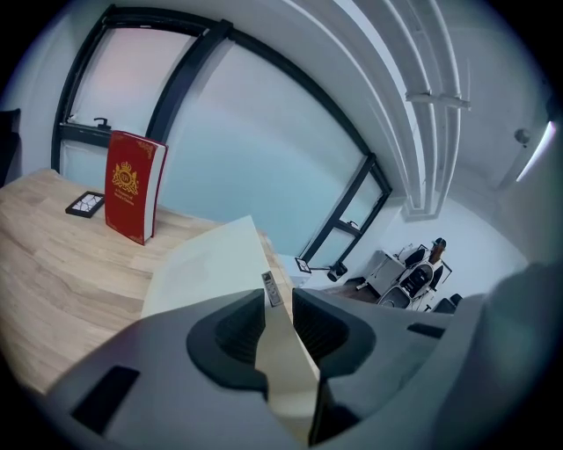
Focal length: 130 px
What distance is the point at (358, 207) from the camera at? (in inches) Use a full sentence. The point at (358, 207) has a depth from the camera of 65.9 in.
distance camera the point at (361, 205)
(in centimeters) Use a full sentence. Looking through the camera, the point at (361, 205) is about 168.1 cm away.
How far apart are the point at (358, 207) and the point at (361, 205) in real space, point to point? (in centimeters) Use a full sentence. In the real scene, the point at (358, 207) and the point at (361, 205) are separated by 7.6 cm, point to point.
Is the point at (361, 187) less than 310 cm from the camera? Yes
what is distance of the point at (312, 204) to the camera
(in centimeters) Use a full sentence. The point at (312, 204) sits 131.2 cm from the camera.
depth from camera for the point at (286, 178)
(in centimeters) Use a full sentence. Looking through the camera, the point at (286, 178) is about 105.0 cm away.
